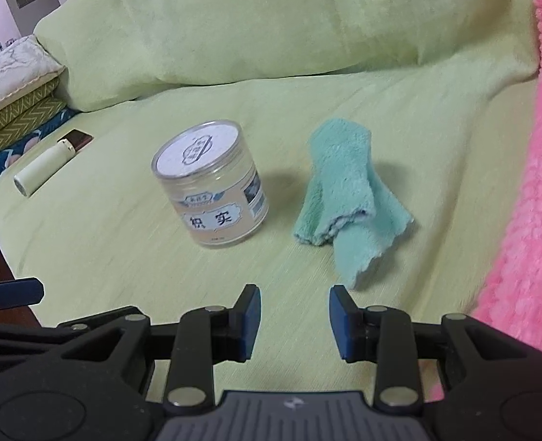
The distance from the camera to point [73, 293] is 35.7 centimetres.
When point [405, 330] and point [97, 104] are compared by distance to the camera, the closer is point [405, 330].
From the lens, point [325, 237] is about 28.7 centimetres away.
